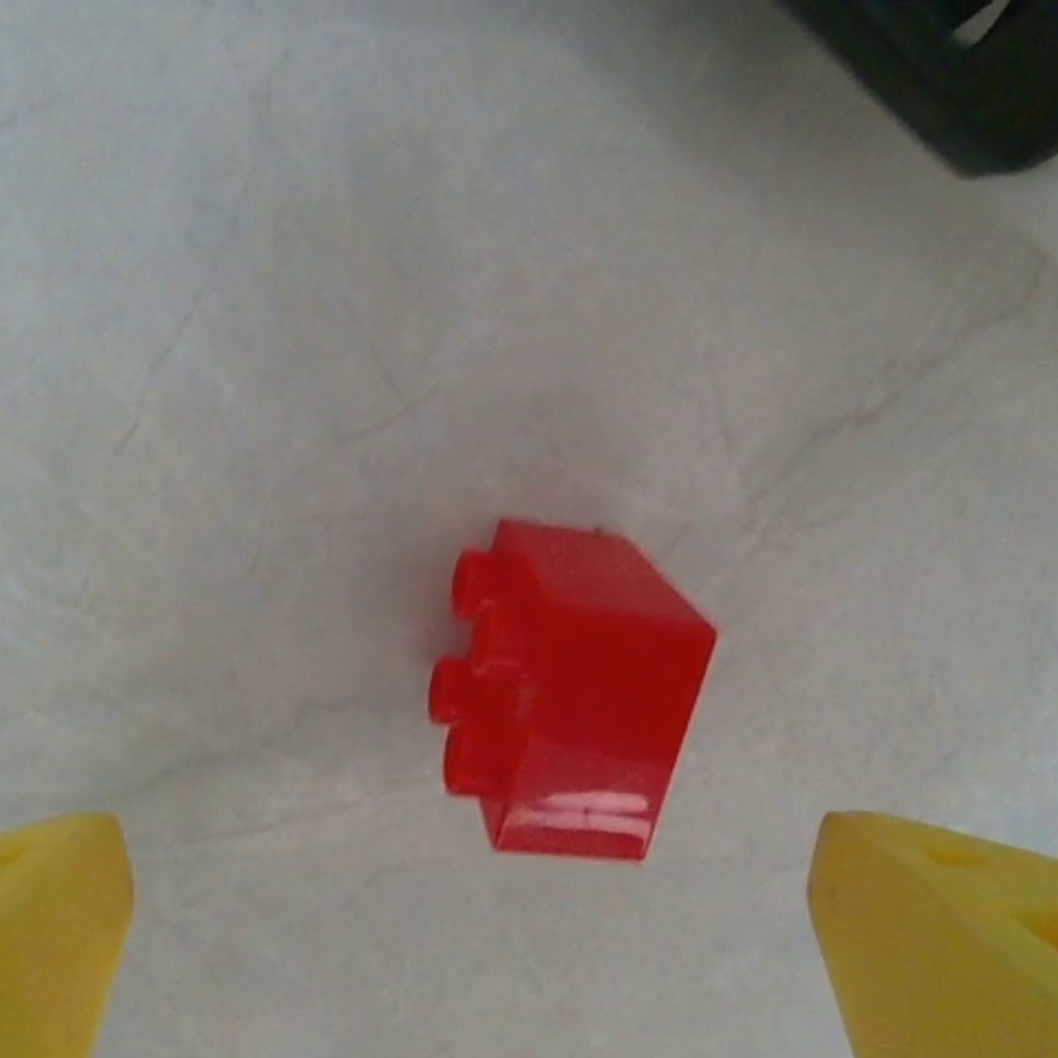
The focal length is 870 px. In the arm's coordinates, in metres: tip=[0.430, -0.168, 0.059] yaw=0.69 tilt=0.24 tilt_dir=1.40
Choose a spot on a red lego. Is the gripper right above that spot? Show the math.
Red lego: pixel (567, 704)
Going straight down, the gripper lands at: (452, 798)
Gap right in the picture ≈ 0.011 m
Gap up in the picture ≈ 0.015 m
Picture right, in the arm's axes = (cos(yaw), sin(yaw)) = (cos(0.69), sin(0.69)) = (0.771, 0.637)
Picture up, in the arm's axes = (-sin(yaw), cos(yaw)) = (-0.637, 0.771)
Move = gap right × picture right + gap up × picture up = 0.011 × (0.771, 0.637) + 0.015 × (-0.637, 0.771) = (-0.001, 0.019) m
New position = tip + move = (0.430, -0.168) + (-0.001, 0.019) = (0.429, -0.149) m
Length of the move = √((-0.001)² + 0.019²) = 0.019 m
Lined up (within 0.02 m)? 0.019 < 0.02, so yes
